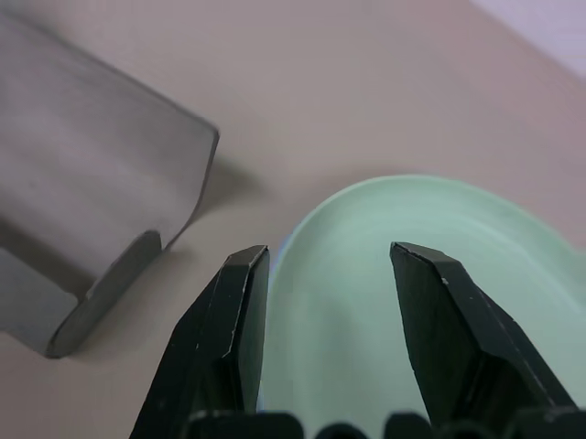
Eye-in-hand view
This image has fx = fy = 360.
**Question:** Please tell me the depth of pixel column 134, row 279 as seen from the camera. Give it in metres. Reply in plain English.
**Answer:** From where the picture was taken, pixel column 134, row 279 is about 0.154m away.

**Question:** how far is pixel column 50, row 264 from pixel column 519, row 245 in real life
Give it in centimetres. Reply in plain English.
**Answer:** The segment joining pixel column 519, row 245 and pixel column 50, row 264 has a length of 24.8cm.

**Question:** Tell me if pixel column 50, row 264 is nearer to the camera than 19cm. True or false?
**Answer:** true

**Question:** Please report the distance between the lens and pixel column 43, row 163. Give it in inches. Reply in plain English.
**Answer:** In this image, the depth of pixel column 43, row 163 is roughly 6.7in.

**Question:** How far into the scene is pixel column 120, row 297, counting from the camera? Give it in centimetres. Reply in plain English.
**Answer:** In camera coordinates, pixel column 120, row 297 has a depth of 15.0cm.

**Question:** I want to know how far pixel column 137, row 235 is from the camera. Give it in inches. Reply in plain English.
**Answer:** From where the picture was taken, pixel column 137, row 235 is about 6.4in away.

